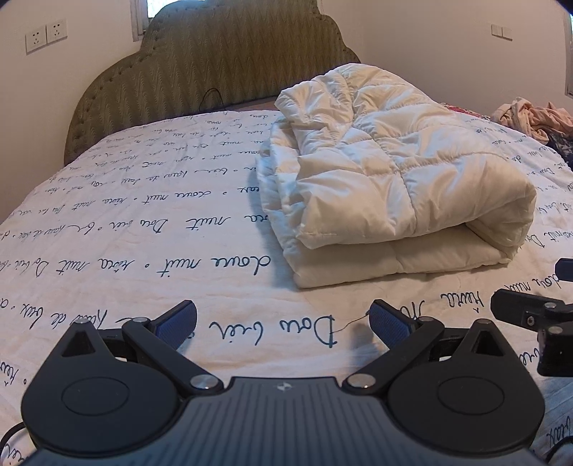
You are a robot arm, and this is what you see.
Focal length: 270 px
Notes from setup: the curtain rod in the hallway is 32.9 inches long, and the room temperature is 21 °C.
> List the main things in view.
A bed with a patterned sheet, a cream quilted garment, a dark curved headboard, a crumpled pinkish-brown cloth, wall switches or outlets and black gripper parts.
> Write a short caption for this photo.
A robot gripper faces a cream puffer garment lying on a patterned bed.
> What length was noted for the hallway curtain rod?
32.9 inches
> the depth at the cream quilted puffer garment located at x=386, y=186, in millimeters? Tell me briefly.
The cream quilted puffer garment located at x=386, y=186 lies at roughly 184 millimetres from the camera.
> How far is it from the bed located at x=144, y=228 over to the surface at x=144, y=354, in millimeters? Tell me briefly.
Straight-line distance, the bed located at x=144, y=228 to the surface at x=144, y=354: 221 millimetres.
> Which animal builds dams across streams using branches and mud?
The beaver
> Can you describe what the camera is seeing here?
A cream quilted puffer item lies folded on a bed covered with a pale sheet that has a small dark pattern. Behind it are a curved dark headboard and light walls, with a crumpled pinkish-brown cloth off to the right. Black gripper parts fill the bottom of the view.
